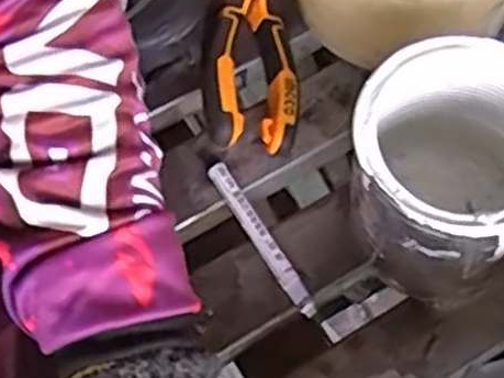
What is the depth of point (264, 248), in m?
0.451
